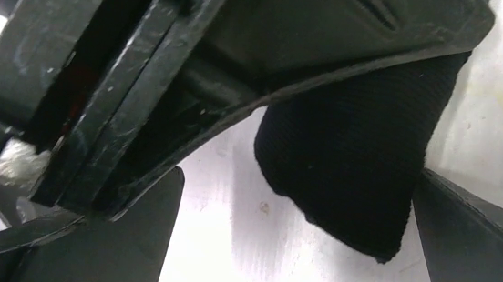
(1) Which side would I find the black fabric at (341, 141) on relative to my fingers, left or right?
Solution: Right.
